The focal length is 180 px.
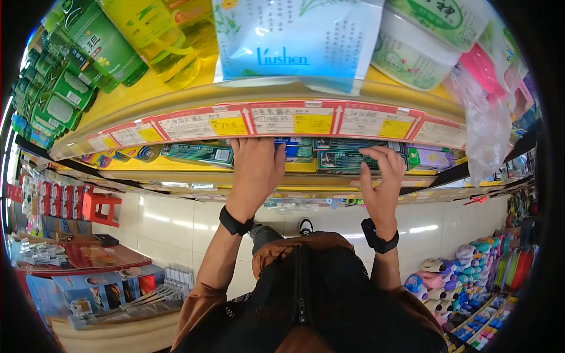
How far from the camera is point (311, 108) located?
12.2 centimetres

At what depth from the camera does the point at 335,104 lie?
0.380ft

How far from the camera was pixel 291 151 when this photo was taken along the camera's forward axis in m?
0.361

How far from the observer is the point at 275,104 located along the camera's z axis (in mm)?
122

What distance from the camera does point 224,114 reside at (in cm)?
13.3

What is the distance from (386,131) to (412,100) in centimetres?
3.8

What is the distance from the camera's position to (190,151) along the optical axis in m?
0.366

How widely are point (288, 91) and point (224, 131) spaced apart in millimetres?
66

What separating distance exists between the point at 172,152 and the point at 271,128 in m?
0.331

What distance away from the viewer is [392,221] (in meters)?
0.278

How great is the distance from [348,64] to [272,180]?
216 millimetres

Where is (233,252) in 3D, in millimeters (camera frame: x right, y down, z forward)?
(-70, 142, 299)

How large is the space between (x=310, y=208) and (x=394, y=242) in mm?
837

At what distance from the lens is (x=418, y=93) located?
0.095 metres

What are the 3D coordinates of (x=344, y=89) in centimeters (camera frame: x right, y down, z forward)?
(5.2, -6.0, 11.3)

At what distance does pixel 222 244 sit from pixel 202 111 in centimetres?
23.3

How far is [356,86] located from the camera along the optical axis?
0.109 meters

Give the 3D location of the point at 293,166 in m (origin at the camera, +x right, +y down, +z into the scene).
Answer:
(0.046, -0.016, 0.387)
